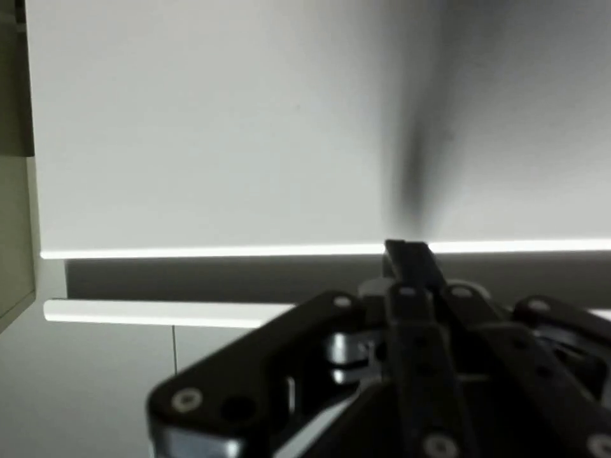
Length of the straight line joining the surface at <387, 228> and the surface at <185, 41>?
[a] 322 mm
[b] 172 mm
b

In this picture, how far from the camera is the surface at <217, 140>?
[a] 139 mm
[b] 65 mm
[c] 298 mm
c

The surface at <415, 339> — depth?
[a] 174 mm
[b] 101 mm
b

